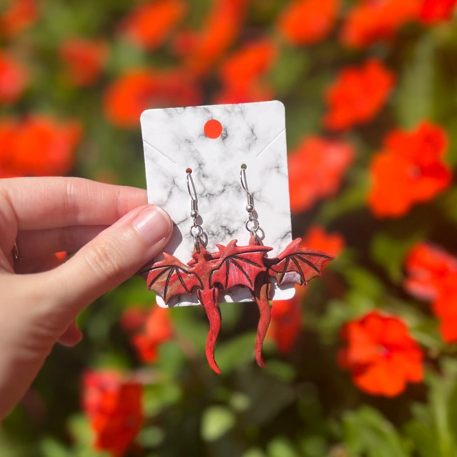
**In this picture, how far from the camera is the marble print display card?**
11.8 in or so.

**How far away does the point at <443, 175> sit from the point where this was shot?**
Approximately 15.2 in.

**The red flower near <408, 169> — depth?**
15.5 in or so.

